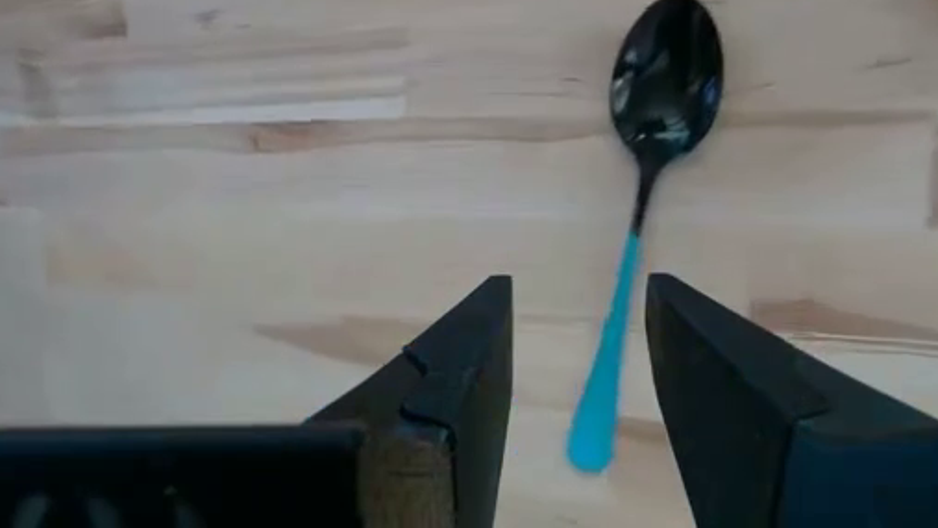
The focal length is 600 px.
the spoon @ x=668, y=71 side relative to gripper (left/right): Right.
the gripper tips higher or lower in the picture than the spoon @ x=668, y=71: Lower.
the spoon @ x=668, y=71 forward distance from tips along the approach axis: 13 centimeters.
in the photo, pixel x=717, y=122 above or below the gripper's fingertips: Above.
